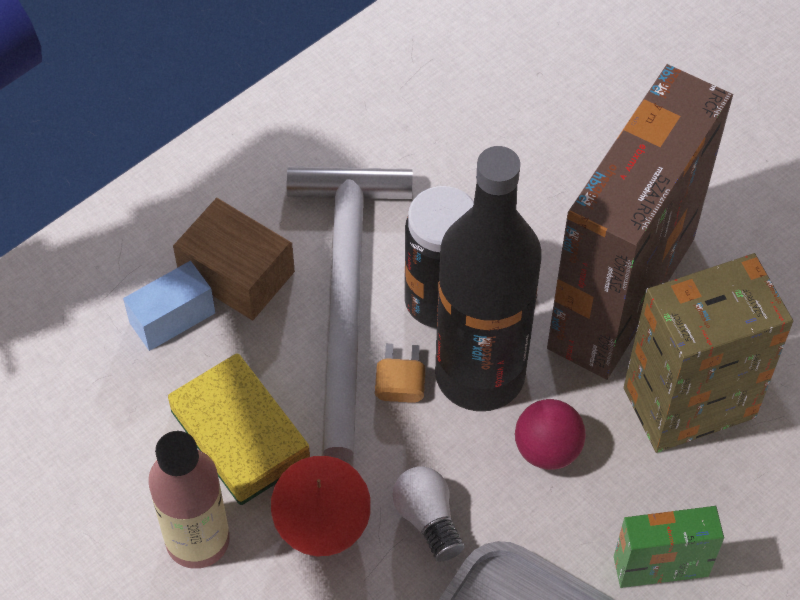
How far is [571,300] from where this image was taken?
1.41 metres

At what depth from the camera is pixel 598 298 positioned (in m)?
1.39

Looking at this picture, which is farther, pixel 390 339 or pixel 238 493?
pixel 390 339

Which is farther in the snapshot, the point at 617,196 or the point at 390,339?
the point at 390,339

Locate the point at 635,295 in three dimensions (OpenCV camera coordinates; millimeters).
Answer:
(186, -4, 1405)

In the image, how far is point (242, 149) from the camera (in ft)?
5.25

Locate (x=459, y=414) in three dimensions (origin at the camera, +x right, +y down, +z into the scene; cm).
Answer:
(4.9, 9.5, 146.5)

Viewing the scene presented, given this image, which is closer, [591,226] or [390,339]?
[591,226]

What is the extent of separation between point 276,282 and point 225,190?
11.9 centimetres

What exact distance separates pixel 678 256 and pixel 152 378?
458 mm

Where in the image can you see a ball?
[550, 434]

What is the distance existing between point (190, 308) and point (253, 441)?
13.6 centimetres

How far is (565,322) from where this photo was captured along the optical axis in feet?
4.74

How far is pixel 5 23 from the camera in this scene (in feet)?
3.89

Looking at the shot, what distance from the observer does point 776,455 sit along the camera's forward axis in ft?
4.75

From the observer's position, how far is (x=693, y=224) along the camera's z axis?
59.31 inches

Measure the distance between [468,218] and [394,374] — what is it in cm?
21.7

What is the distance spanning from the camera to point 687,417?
140.7 cm
